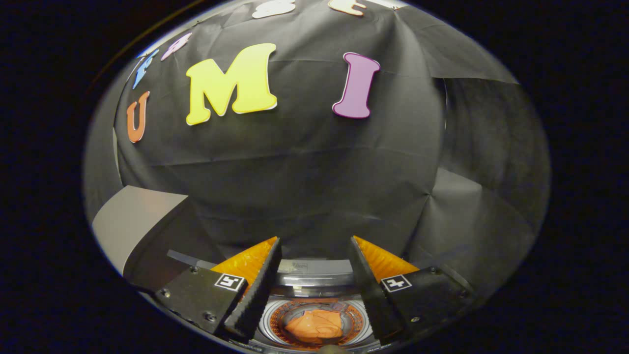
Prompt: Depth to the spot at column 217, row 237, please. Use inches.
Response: Close to 29.3 inches.

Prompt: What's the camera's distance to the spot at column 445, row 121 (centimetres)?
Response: The depth is 41.8 centimetres.

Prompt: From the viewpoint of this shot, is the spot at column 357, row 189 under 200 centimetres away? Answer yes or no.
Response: Yes

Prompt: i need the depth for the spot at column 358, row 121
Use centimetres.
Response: Estimated at 48.3 centimetres.

